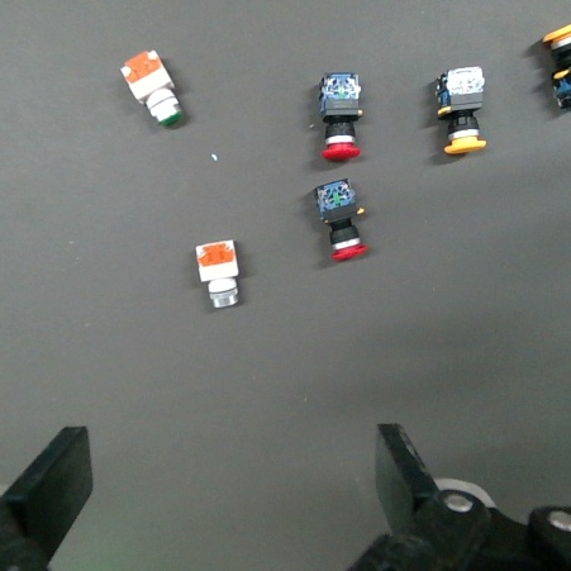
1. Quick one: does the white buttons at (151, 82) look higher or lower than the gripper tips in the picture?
higher
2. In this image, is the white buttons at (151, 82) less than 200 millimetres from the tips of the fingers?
no
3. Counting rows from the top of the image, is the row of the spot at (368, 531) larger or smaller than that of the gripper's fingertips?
larger
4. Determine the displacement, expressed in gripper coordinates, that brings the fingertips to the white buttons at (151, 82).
left 97 millimetres, up 212 millimetres, forward 310 millimetres
